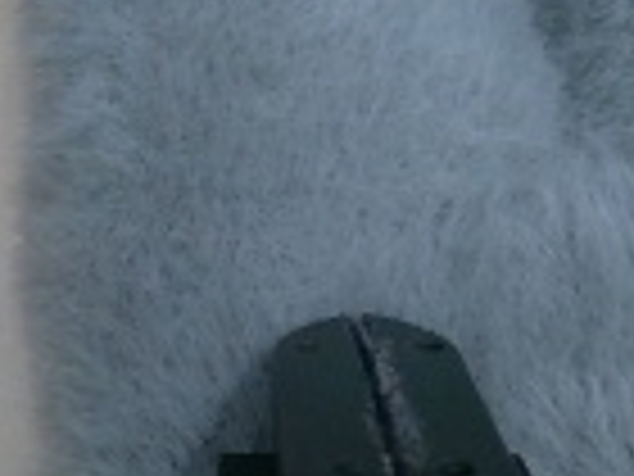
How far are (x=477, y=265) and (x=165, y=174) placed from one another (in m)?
0.039

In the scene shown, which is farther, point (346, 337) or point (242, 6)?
point (242, 6)

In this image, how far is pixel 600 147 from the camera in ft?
0.415

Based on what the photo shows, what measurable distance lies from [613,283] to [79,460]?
6.3 cm

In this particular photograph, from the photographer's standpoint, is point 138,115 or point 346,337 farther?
point 138,115

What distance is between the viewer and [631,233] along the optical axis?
11.7 centimetres

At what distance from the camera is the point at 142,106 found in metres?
0.125

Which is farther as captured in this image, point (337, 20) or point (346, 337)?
point (337, 20)

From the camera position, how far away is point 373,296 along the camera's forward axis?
113mm

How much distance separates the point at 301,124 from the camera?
126mm

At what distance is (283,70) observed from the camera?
0.131 m

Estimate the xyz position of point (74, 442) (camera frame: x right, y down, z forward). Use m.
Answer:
(-0.026, 0.022, 0.103)

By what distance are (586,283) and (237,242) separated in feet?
0.131

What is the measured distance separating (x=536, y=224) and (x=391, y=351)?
0.099 feet

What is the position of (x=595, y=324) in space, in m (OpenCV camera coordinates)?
(0.031, 0.010, 0.110)

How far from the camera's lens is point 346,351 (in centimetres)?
9.9

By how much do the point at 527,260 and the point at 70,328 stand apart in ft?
0.174

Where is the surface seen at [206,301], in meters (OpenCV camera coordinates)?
(-0.012, 0.007, 0.109)

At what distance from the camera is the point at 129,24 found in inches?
5.23

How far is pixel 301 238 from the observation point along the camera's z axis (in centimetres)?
11.6

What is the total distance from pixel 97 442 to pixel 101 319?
14 mm
